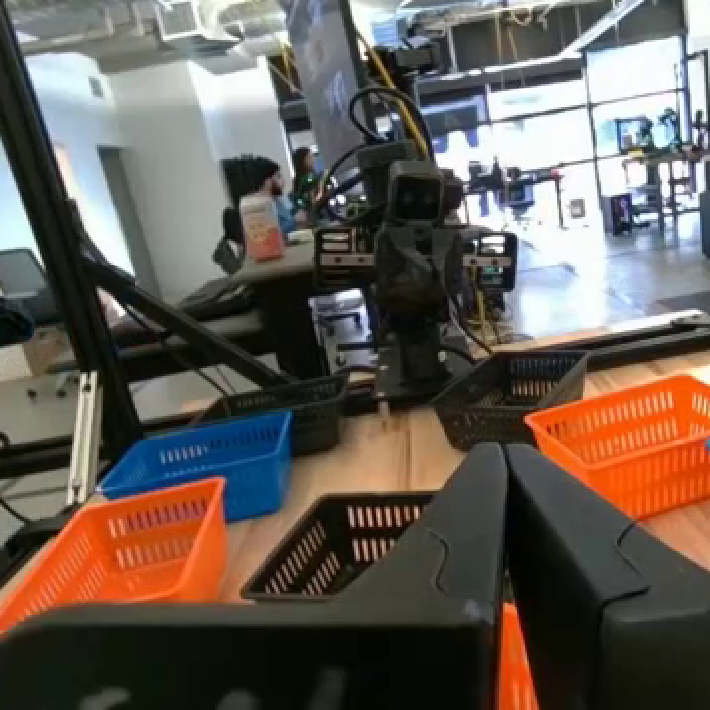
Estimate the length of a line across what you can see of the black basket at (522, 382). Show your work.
True span ≈ 14.7 cm
Edge pixels: (436, 407), (581, 390)
Apparent span = sqrt((581 - 436)^2 + (407 - 390)^2) = 146 px
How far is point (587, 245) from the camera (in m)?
5.281
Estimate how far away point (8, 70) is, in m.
0.650
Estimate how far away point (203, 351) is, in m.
0.787
